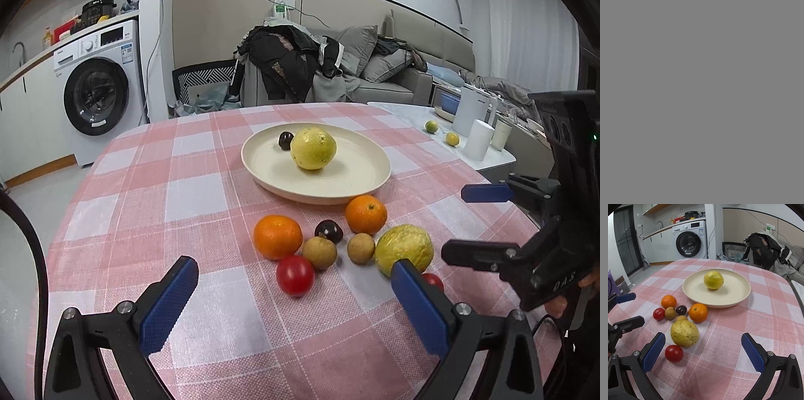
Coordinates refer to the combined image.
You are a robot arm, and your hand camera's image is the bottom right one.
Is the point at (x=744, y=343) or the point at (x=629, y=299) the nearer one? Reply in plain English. Pretty sure it's the point at (x=744, y=343).
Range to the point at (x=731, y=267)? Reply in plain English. I'd estimate 0.411 m.
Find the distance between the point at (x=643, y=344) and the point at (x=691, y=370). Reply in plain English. Around 0.118 m, point to point.
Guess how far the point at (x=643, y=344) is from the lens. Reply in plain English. Looks like 0.152 m.
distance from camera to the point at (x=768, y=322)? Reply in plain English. I'd estimate 0.180 m.
